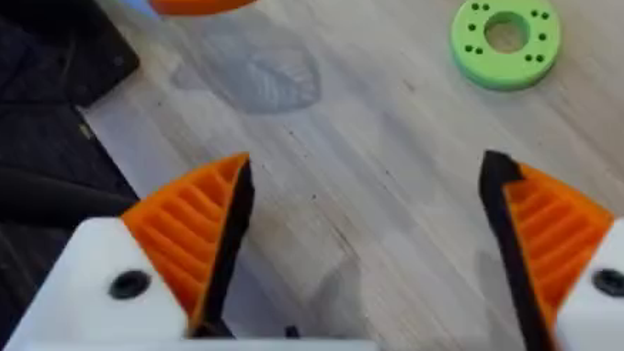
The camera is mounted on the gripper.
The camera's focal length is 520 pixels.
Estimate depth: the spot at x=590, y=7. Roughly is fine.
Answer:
about 0.42 metres
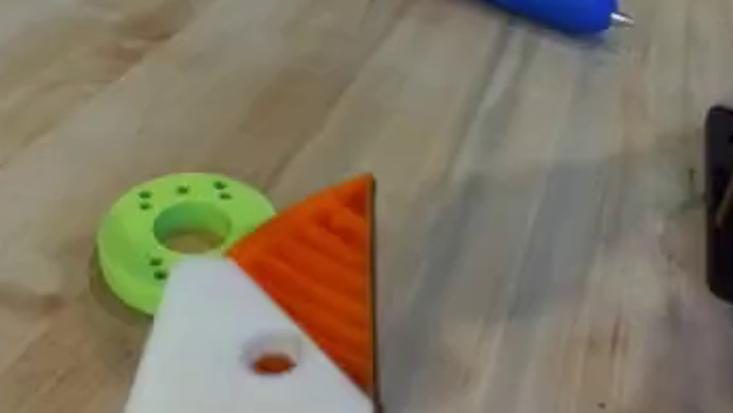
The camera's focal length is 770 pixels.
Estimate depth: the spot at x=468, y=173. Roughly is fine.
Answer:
about 0.47 metres
